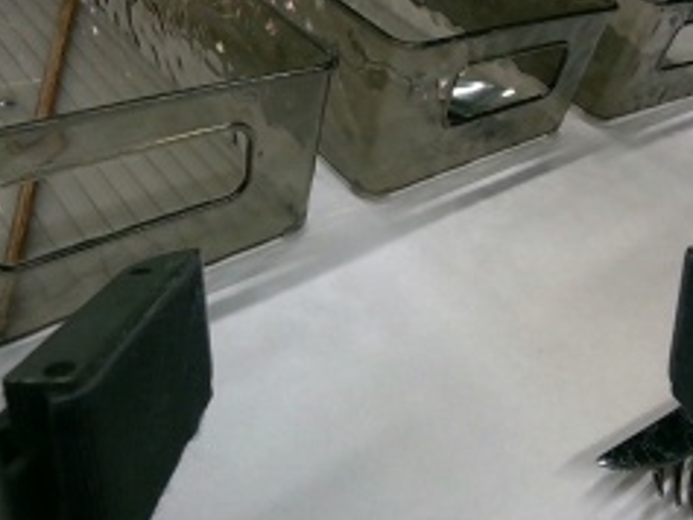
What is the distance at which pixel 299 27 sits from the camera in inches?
8.91

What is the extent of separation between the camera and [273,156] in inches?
8.77

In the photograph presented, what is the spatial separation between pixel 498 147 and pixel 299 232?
0.124 m

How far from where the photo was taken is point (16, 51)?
32.3 cm

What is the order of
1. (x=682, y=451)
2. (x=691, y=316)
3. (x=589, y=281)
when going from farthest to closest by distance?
1. (x=589, y=281)
2. (x=682, y=451)
3. (x=691, y=316)

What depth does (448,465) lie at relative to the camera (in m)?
0.197

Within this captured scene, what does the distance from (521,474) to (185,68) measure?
230 millimetres

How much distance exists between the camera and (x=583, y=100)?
376 millimetres

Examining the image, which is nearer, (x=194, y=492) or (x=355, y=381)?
(x=194, y=492)

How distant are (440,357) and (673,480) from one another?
3.39 inches

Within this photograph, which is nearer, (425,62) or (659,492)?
(659,492)

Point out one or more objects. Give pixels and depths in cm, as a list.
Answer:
- fork tines (688, 483): 20.1 cm

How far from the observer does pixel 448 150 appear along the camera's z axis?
0.295 metres

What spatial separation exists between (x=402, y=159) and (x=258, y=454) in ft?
0.466

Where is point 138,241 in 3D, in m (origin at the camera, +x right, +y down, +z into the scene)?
(-0.066, -0.006, 0.210)

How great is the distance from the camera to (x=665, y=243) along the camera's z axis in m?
0.299

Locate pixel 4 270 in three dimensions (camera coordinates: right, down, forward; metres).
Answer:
(-0.095, 0.003, 0.184)

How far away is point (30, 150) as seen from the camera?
16.5 cm
